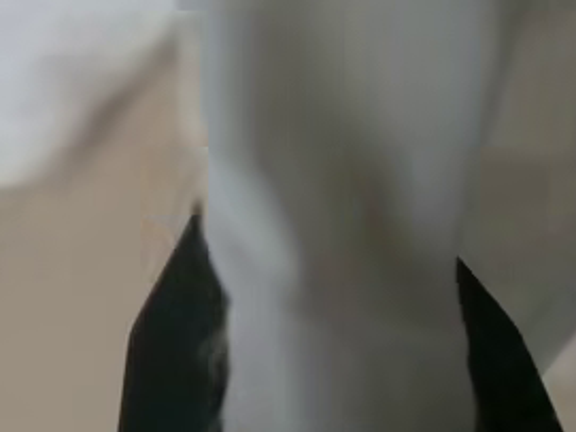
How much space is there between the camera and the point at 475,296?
75mm

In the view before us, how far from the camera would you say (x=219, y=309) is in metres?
0.070

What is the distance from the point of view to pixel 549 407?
72 mm

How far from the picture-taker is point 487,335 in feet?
0.245

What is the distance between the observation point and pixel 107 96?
7.58 inches

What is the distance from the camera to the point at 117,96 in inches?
7.51

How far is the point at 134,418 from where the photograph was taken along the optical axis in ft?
0.211

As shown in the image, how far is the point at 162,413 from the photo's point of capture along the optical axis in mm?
65
